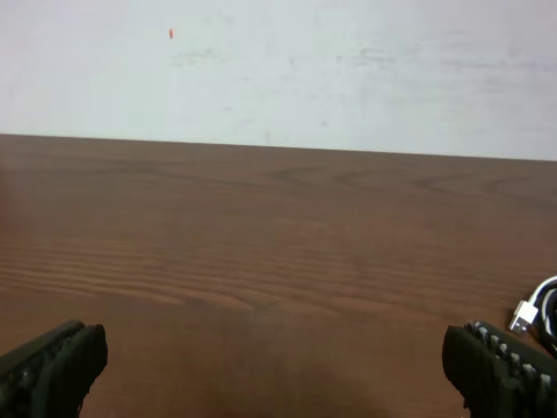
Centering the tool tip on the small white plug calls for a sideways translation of 200 millimeters right.
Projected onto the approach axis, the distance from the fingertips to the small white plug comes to 162 millimeters.
